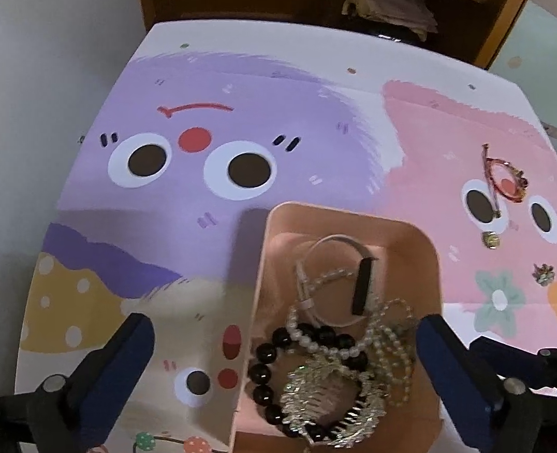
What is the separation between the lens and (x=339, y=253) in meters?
0.256

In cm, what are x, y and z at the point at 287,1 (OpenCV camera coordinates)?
(3.9, -102.3, 119.5)

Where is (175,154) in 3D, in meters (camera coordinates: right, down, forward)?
(-0.100, -0.070, 0.294)

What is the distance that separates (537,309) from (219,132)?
1.263 ft

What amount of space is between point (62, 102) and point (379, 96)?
0.946 meters

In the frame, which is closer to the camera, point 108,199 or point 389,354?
point 389,354

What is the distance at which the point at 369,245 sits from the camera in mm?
262

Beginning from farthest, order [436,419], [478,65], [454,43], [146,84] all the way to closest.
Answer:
[454,43] → [478,65] → [146,84] → [436,419]

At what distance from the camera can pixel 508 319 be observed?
0.241m

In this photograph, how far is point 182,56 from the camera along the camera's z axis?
37.0 centimetres

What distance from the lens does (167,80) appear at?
345 millimetres

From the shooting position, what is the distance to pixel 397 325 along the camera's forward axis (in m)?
0.225

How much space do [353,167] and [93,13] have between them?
112.8cm

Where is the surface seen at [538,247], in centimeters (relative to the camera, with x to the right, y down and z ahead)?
(30.5, 2.4, 28.2)

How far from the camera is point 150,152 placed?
294 millimetres

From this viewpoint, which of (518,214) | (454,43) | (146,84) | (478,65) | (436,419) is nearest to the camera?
(436,419)

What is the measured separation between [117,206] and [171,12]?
1.443 metres

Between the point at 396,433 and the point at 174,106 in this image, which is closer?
the point at 396,433

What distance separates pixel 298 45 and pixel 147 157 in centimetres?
26.6

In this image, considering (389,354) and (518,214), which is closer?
(389,354)

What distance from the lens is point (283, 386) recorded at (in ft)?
0.670

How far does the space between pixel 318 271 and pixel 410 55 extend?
1.288 feet

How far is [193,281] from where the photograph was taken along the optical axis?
0.787 feet
